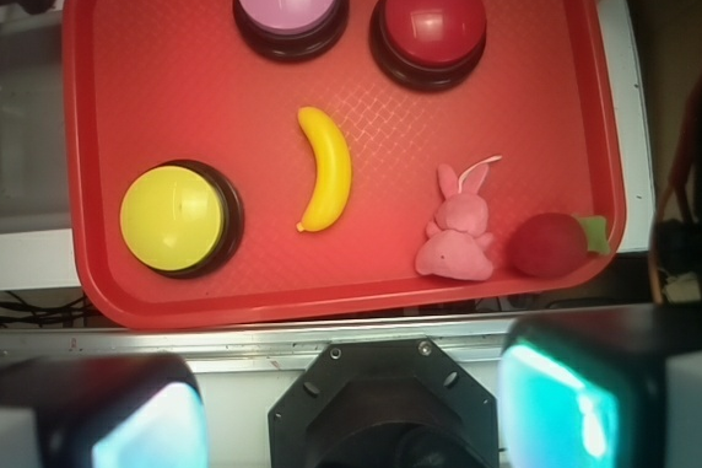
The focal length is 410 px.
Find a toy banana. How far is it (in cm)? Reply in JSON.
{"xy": [325, 168], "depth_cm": 27.8}
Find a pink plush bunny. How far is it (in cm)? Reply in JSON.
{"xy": [457, 235], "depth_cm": 27.1}
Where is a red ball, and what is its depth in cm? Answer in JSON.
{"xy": [547, 245], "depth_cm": 26.8}
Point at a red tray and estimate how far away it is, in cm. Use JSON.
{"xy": [570, 120], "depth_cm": 30.7}
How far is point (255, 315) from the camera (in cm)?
28.3
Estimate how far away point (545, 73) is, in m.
0.31
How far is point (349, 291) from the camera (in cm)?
29.2
